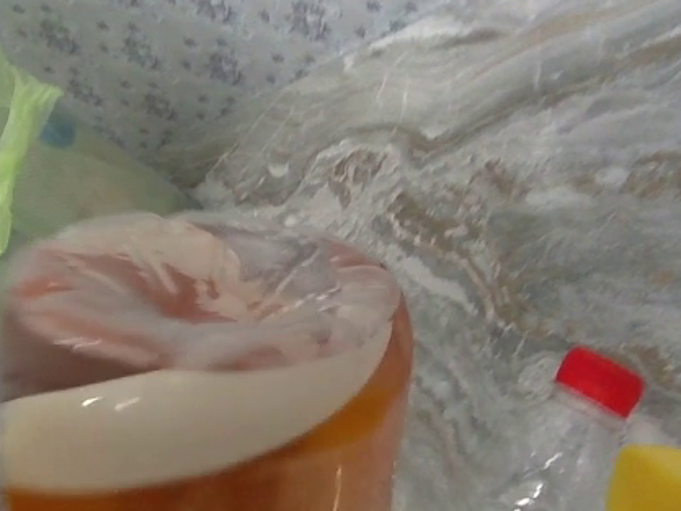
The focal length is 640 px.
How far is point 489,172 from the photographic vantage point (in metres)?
0.405

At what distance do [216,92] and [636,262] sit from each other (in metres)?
0.480

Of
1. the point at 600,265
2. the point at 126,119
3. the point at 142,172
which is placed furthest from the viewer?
the point at 126,119

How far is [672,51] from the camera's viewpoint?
1.172ft

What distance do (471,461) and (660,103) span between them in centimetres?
21.3

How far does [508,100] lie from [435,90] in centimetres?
6.7

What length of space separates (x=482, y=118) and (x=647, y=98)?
0.102 m

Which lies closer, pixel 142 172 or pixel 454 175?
pixel 454 175

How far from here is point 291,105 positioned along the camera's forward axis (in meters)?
0.590

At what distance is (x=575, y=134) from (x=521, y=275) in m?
0.089

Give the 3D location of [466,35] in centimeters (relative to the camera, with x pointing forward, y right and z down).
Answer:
(47.3, 9.2, -16.3)

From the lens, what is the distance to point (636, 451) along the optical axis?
0.301ft

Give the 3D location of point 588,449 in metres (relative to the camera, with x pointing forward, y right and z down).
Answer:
(0.299, 0.112, 0.088)

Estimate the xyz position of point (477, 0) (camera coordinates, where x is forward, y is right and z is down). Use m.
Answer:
(0.481, 0.102, -0.191)

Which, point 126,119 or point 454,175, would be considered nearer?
point 454,175

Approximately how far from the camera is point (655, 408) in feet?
0.948

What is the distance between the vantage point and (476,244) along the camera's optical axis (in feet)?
1.274

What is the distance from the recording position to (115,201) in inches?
20.32

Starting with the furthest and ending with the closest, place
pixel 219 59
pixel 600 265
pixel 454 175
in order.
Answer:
1. pixel 219 59
2. pixel 454 175
3. pixel 600 265

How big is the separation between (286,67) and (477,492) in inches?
17.45

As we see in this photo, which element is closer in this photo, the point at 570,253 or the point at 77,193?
the point at 570,253

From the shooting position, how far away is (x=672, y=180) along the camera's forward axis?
1.074 ft

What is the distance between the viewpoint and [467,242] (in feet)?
1.288
